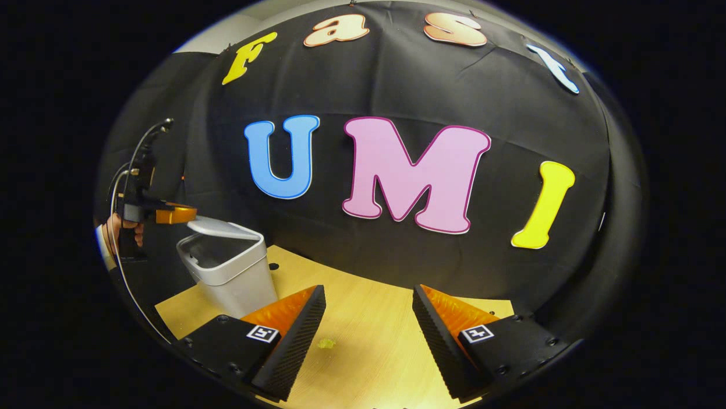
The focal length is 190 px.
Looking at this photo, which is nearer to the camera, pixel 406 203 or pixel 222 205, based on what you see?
pixel 406 203

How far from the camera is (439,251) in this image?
0.50m

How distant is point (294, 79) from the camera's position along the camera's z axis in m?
0.44

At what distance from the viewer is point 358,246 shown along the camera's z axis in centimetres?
59.2

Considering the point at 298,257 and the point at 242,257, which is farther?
the point at 298,257

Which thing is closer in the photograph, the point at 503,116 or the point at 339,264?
the point at 503,116

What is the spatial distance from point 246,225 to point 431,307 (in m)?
0.82

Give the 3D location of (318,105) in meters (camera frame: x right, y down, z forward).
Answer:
(-0.127, -0.320, 0.453)

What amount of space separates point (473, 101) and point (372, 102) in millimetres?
254

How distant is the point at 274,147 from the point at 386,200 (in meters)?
0.41

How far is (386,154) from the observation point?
0.44 meters

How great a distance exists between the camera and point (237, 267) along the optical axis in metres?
0.29

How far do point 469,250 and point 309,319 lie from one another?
50.6 cm

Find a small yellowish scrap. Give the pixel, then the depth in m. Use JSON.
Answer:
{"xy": [326, 343], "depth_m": 0.347}

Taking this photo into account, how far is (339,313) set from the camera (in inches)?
18.49

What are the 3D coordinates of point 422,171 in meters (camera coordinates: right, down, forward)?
(0.145, -0.091, 0.428)

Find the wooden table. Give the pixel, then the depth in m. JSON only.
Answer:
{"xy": [373, 345], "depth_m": 0.352}

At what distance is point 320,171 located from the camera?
53.0 centimetres

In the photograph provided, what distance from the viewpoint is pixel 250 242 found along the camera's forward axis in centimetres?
35.4

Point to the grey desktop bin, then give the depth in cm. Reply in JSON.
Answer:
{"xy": [236, 275], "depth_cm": 28.6}
